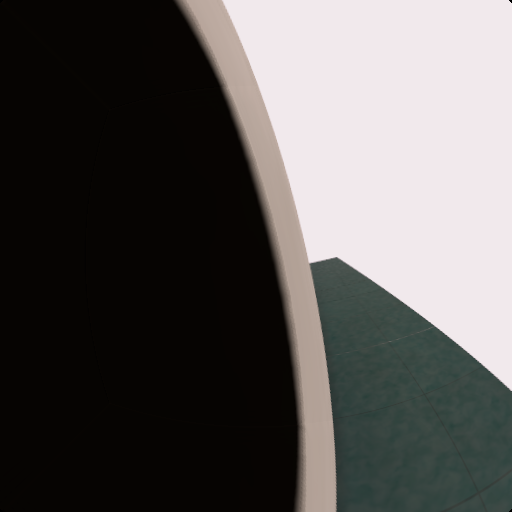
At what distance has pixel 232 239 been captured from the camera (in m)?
0.165

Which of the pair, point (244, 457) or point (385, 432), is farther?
point (385, 432)

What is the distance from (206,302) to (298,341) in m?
0.090

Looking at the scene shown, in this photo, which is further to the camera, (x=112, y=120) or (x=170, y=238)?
(x=170, y=238)

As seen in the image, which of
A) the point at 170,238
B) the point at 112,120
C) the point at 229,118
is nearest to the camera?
the point at 112,120

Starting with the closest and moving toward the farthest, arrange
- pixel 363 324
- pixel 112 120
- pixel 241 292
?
1. pixel 112 120
2. pixel 241 292
3. pixel 363 324

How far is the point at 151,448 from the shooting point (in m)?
0.042

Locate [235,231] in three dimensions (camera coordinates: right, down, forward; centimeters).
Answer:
(-1.7, -2.0, 17.7)

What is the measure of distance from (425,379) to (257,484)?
0.863 m

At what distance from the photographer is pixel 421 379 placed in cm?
56.8

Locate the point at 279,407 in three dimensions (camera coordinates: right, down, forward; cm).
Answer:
(2.4, 15.3, 18.1)

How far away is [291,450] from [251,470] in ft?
0.470

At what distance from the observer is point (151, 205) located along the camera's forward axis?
0.077 m

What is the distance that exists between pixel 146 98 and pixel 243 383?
170mm

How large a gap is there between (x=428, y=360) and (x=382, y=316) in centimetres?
59.5

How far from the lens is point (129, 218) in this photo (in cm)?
6.4

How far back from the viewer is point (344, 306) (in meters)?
1.636

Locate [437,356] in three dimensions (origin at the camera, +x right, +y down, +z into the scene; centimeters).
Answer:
(79.0, 43.8, 63.7)

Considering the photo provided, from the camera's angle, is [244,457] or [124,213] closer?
[124,213]

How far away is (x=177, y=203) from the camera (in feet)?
0.318

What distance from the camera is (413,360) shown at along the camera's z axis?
2.289 ft

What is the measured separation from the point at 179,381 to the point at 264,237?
0.809ft

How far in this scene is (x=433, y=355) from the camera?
65.8 cm
